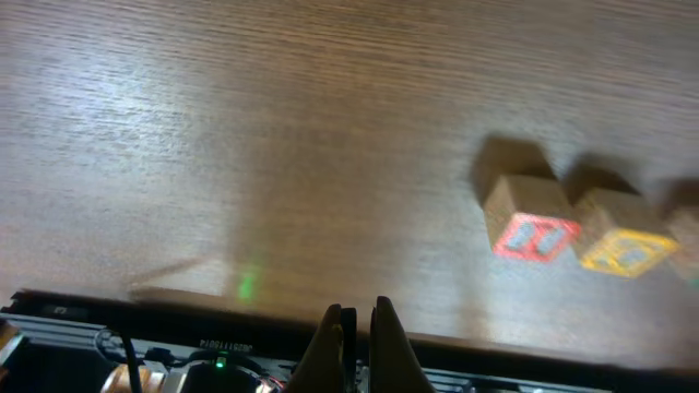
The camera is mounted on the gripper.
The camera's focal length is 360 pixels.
how wide the cube at pixel <532, 225> is?
=> 4.4 centimeters.
